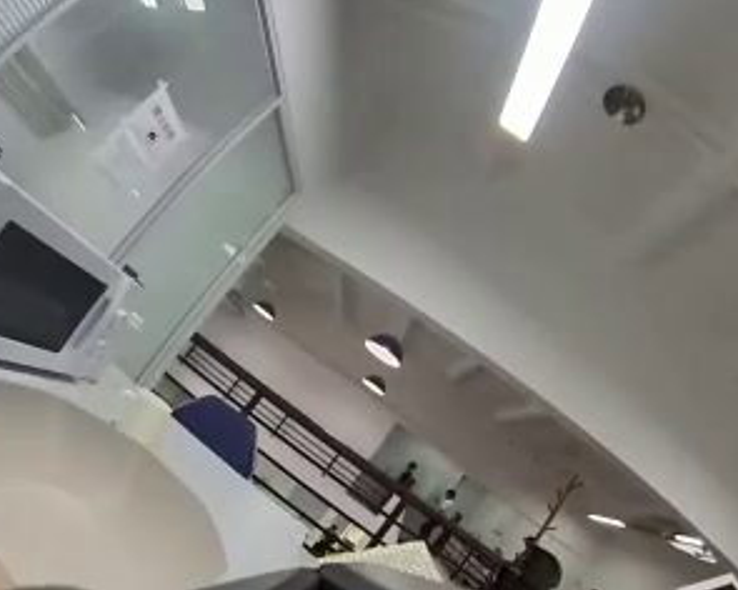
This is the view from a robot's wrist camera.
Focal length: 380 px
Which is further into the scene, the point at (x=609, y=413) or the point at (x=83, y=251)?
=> The point at (x=609, y=413) is deeper.
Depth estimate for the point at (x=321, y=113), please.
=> 265 cm or so.
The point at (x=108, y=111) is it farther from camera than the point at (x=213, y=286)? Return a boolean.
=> False
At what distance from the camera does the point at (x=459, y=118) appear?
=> I'd estimate 284 cm.
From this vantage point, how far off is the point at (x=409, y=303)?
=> It's 291 cm away.
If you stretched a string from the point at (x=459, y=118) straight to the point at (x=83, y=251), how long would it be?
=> I'd say 286 cm.
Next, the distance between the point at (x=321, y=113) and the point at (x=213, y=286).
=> About 147 cm, straight-line.
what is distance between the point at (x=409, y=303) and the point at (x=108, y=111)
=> They're about 225 cm apart.
